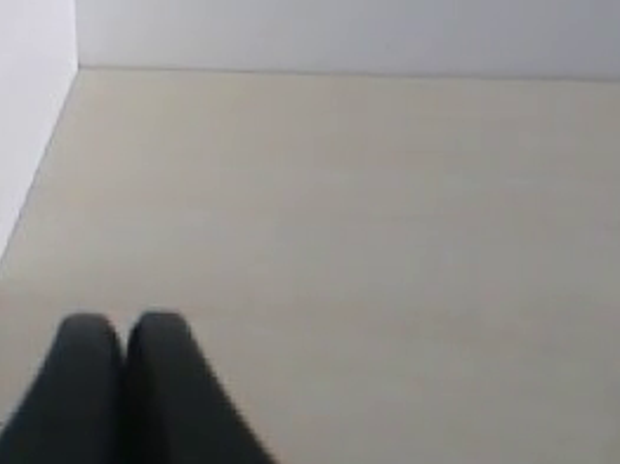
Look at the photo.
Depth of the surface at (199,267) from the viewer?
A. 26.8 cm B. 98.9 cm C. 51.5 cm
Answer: C
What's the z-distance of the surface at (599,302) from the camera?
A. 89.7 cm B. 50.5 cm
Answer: B
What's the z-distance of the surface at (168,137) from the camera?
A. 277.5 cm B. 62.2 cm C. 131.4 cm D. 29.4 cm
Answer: B
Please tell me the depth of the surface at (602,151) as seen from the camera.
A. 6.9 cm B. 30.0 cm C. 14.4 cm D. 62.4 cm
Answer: D
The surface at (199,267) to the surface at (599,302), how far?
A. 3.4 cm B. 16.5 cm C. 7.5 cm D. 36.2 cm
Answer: B
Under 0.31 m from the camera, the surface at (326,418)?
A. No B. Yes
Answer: A
